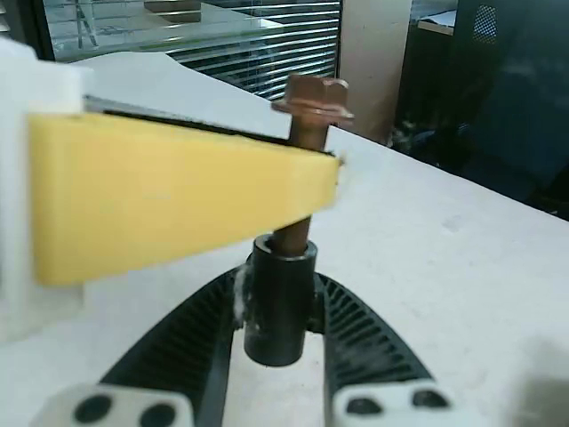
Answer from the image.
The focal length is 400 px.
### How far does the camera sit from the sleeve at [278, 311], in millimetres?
About 121 millimetres

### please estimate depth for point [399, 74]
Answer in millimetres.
About 1533 millimetres

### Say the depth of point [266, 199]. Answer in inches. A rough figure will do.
About 3 inches

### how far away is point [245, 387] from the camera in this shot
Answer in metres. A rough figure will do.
About 0.22 metres

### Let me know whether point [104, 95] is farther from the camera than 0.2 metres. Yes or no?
Yes

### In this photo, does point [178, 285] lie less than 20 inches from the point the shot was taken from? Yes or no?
Yes

